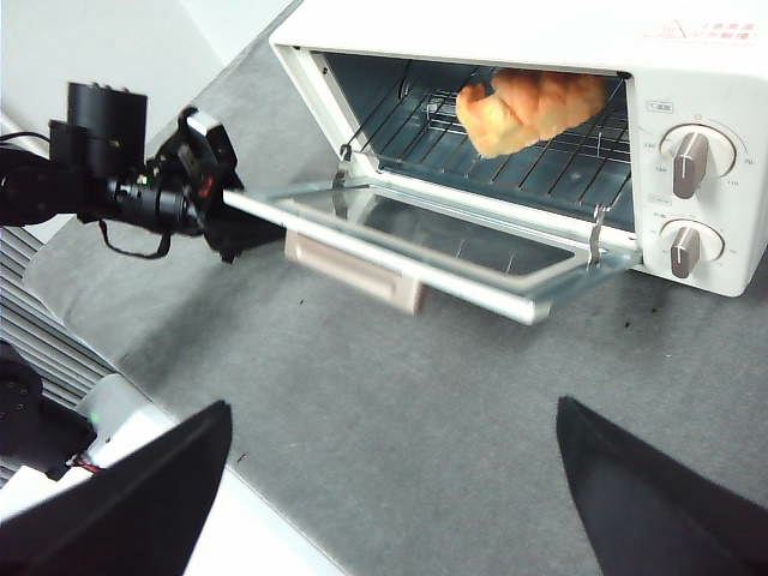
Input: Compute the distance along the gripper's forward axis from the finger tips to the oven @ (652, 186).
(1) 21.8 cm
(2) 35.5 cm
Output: 1
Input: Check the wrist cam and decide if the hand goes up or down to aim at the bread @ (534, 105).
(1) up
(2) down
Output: 1
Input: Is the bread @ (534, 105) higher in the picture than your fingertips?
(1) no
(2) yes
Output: 2
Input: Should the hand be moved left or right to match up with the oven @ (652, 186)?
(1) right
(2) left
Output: 1
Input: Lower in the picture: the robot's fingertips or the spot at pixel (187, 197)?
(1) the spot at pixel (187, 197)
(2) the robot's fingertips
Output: 2
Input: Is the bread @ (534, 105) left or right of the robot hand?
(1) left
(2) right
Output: 2
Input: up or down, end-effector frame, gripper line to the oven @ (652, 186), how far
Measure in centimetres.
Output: Up by 1.0 cm.
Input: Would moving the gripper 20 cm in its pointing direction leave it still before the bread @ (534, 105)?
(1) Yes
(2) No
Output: 1
